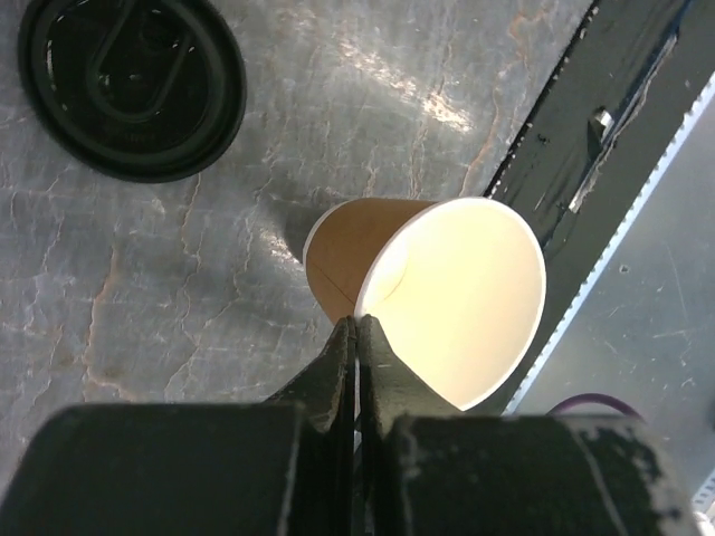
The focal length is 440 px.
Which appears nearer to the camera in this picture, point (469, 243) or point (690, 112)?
point (469, 243)

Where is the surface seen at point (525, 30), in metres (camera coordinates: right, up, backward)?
(0.096, 0.142, -0.256)

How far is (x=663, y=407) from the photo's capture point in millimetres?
431

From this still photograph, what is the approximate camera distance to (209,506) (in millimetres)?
29

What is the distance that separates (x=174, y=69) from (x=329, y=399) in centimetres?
16.6

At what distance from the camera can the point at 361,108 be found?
0.242 m

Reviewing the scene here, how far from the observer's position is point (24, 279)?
217 mm

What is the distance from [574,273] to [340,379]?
0.290 meters

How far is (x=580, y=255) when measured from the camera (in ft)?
1.065

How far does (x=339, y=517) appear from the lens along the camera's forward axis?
2.72 inches

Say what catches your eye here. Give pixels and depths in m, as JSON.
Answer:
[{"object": "kraft paper cup", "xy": [447, 290], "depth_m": 0.220}, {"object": "black sip lid", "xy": [129, 84], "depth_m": 0.181}]

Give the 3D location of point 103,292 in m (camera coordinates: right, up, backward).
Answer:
(-0.138, -0.012, -0.231)

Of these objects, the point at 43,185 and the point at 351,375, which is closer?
the point at 351,375

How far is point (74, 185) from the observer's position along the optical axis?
0.689 feet

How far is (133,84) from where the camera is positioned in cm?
18.2

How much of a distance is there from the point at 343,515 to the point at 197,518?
49mm

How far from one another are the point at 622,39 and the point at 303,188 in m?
0.226

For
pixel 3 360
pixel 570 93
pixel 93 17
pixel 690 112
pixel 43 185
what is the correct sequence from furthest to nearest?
pixel 690 112
pixel 570 93
pixel 3 360
pixel 43 185
pixel 93 17
